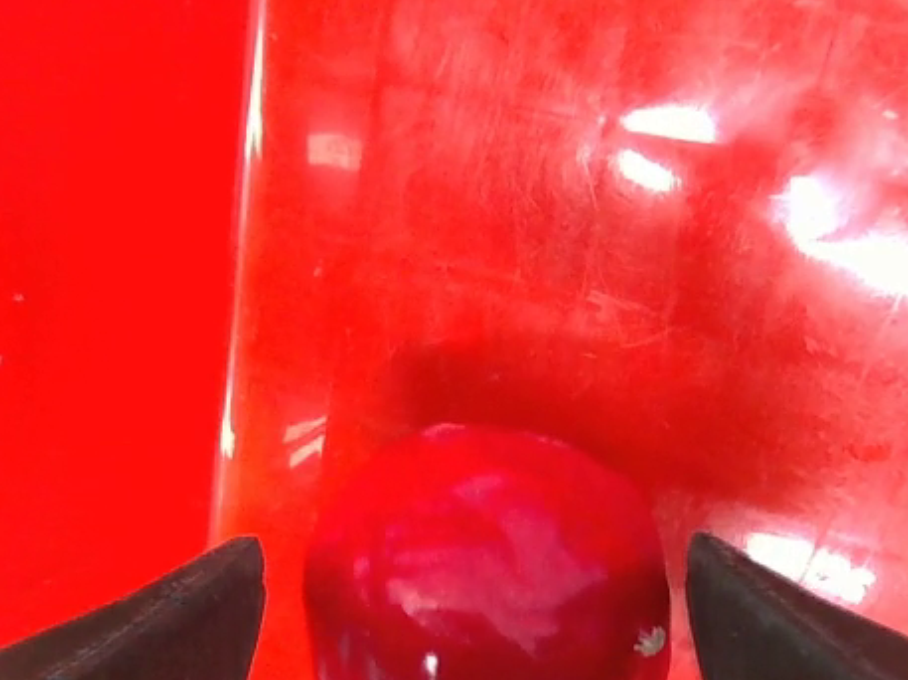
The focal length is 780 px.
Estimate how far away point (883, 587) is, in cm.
18.0
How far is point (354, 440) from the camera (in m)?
0.207
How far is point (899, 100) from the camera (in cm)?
15.2
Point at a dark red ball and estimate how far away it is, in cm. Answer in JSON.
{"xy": [487, 605], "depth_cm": 13.4}
